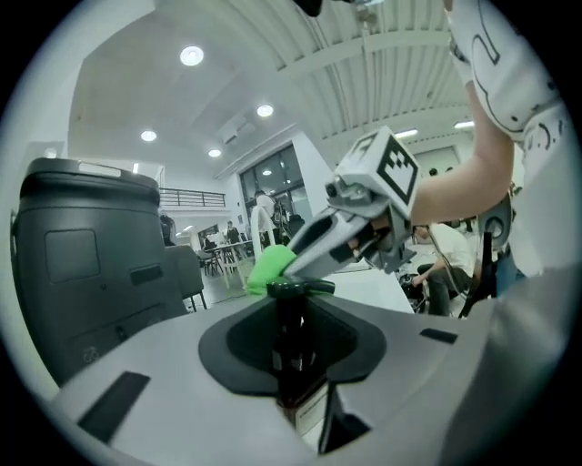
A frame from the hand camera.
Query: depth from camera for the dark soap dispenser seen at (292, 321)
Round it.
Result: 10 cm.
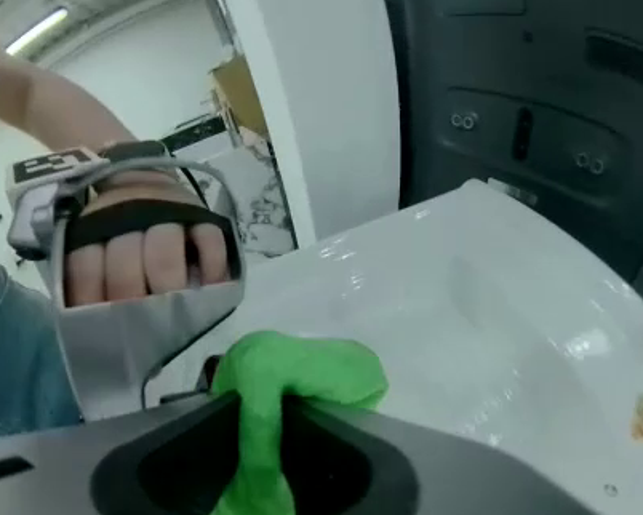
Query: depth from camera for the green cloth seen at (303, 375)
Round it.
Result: 10 cm.
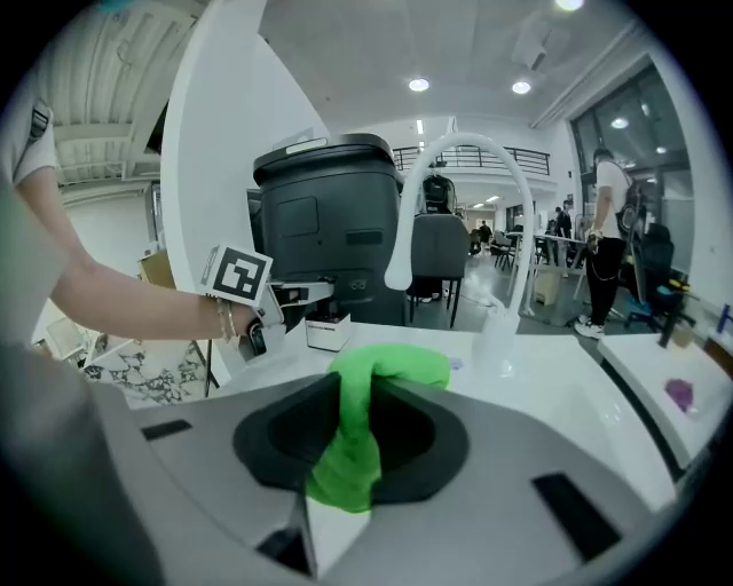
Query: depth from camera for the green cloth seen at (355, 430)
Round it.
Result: 9 cm.
